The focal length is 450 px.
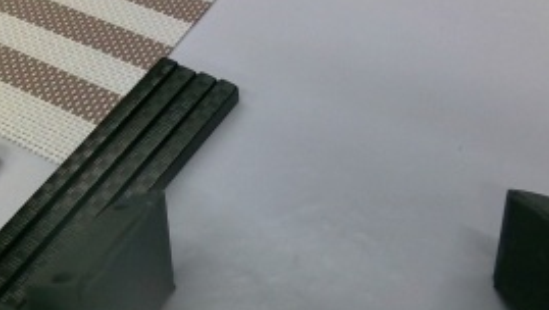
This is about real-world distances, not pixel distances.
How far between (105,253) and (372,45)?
0.104 meters

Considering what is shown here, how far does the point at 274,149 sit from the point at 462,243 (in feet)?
0.173

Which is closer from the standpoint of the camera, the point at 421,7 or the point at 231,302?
the point at 231,302

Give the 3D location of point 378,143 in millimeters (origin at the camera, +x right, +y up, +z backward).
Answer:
(28, 3, -119)

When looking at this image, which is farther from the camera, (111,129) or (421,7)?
(421,7)

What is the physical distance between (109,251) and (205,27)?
97mm

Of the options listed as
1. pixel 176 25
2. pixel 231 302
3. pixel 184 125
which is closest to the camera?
pixel 231 302

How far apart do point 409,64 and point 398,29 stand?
0.59 inches

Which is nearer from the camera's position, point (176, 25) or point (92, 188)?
point (92, 188)

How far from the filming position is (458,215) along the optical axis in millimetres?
107

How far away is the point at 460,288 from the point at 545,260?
0.028m

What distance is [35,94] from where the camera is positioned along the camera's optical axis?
0.435ft

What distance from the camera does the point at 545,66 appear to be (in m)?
0.133

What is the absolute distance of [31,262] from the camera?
101mm

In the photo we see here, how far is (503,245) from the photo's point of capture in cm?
8.4

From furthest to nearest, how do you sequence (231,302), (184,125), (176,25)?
(176,25) → (184,125) → (231,302)

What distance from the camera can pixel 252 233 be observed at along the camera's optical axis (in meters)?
0.106

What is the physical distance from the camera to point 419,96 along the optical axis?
127 mm

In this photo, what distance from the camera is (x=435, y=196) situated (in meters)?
0.110

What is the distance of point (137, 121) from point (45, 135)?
27mm

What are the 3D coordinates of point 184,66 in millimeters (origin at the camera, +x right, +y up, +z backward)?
(-25, 25, -129)

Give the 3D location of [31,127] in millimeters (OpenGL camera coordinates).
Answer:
(-67, 7, -126)

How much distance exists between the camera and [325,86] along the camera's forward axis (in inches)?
5.15
